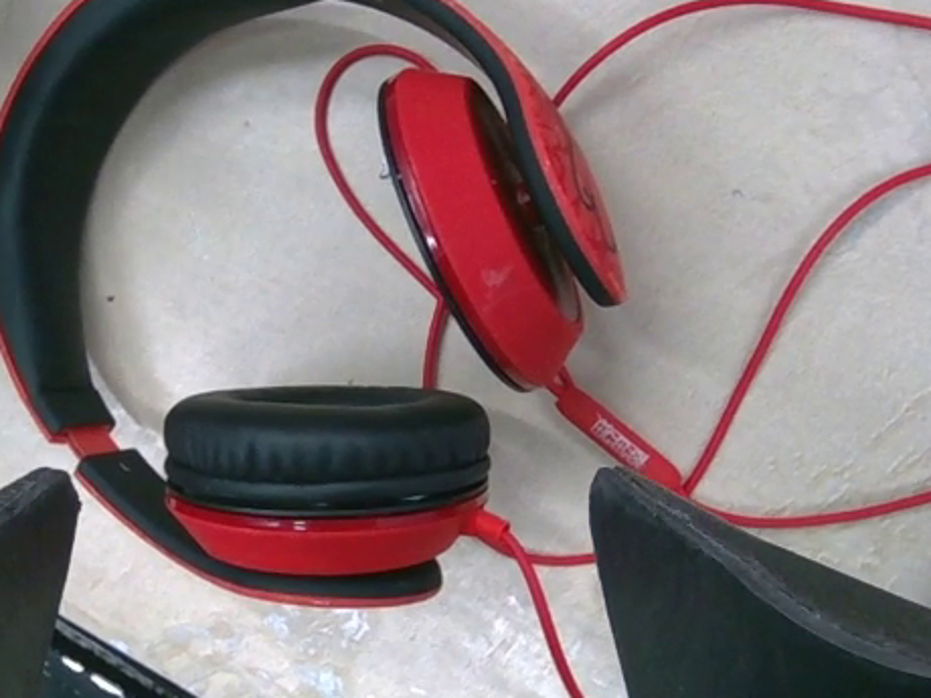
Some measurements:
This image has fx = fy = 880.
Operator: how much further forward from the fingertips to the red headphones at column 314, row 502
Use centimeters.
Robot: 2.4 cm
